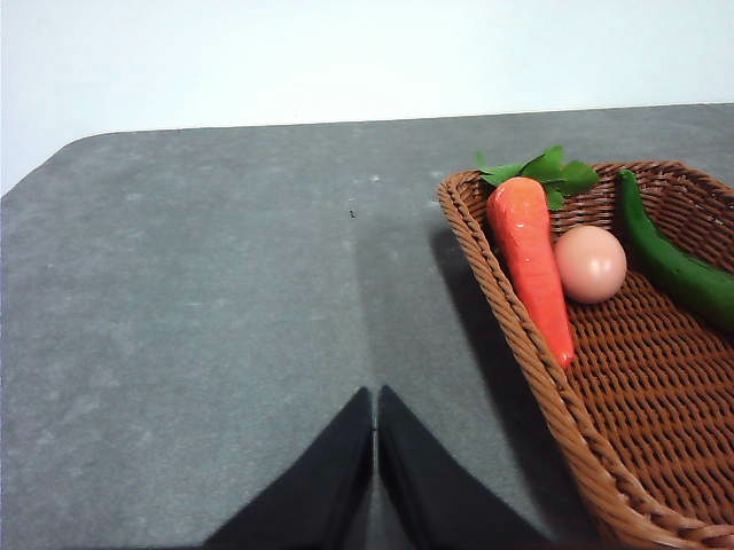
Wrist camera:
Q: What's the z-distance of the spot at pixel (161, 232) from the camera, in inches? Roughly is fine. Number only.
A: 18
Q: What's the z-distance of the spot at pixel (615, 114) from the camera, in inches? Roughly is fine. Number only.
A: 28
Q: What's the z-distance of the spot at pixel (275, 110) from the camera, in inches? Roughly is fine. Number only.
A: 27
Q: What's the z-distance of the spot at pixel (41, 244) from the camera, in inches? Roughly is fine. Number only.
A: 17
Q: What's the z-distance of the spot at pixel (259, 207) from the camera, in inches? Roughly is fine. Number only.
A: 19
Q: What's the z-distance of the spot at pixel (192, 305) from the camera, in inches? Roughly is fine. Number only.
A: 14
